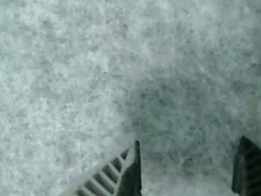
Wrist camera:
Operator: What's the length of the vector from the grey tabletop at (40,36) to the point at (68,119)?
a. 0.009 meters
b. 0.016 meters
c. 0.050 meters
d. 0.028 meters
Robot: d.
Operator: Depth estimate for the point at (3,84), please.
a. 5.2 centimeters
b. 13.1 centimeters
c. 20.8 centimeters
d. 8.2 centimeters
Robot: b.
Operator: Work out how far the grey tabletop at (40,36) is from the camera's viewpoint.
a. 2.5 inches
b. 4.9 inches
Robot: b.
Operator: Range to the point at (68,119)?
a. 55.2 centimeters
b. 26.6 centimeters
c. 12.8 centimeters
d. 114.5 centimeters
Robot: c.
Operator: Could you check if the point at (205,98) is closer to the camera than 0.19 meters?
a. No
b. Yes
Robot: b.
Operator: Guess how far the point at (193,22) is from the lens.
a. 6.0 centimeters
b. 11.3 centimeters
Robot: b.
